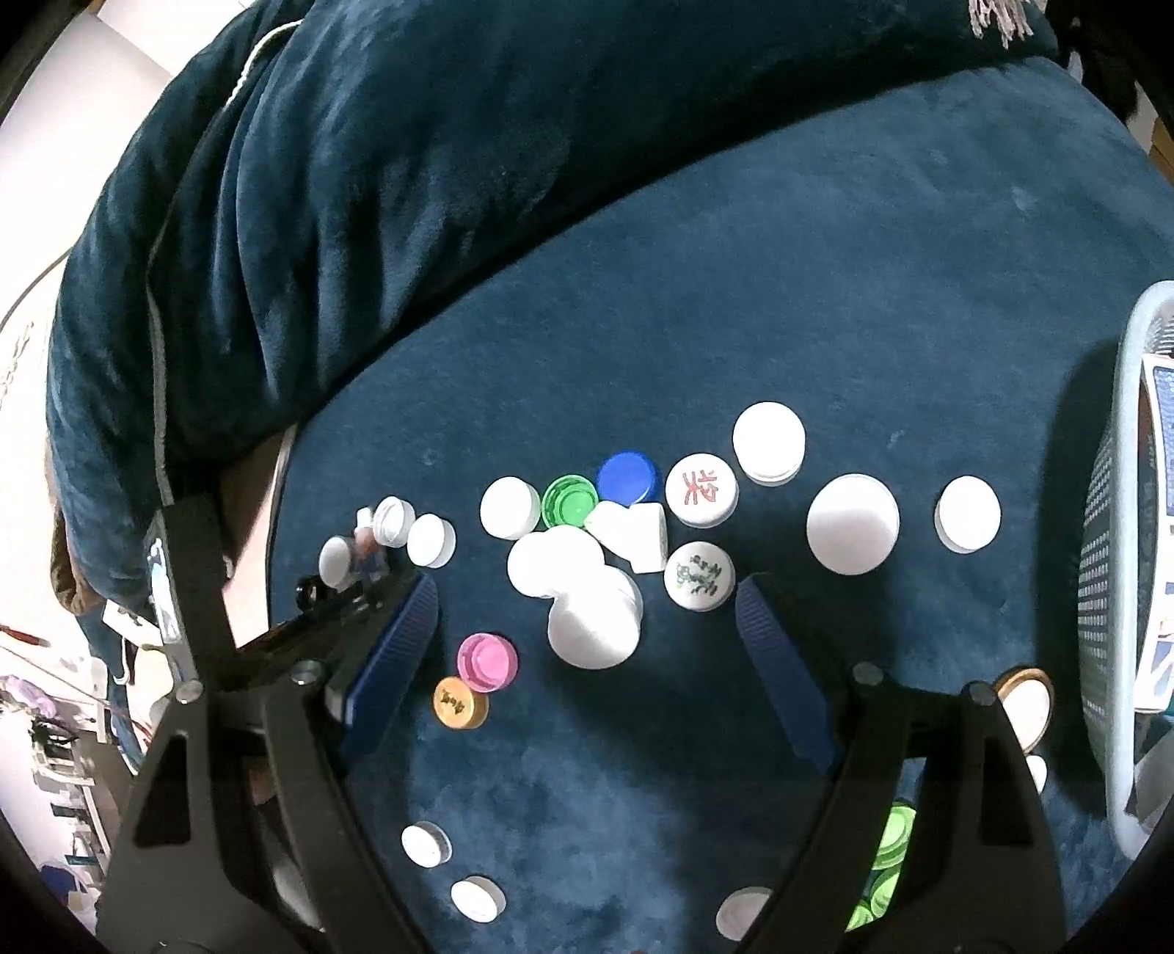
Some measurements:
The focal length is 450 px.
How must the green cap @ column 569, row 498 translate in the camera frame (left/right, up/down, forward/back) to arrive where the blue cap @ column 625, row 481 is?
A) left 24 millimeters / up 7 millimeters / back 11 millimeters B) right 24 millimeters / up 7 millimeters / back 11 millimeters
B
Check this for me: is the blue cap @ column 625, row 481 narrower than 50 millimeters?
A) Yes B) No
A
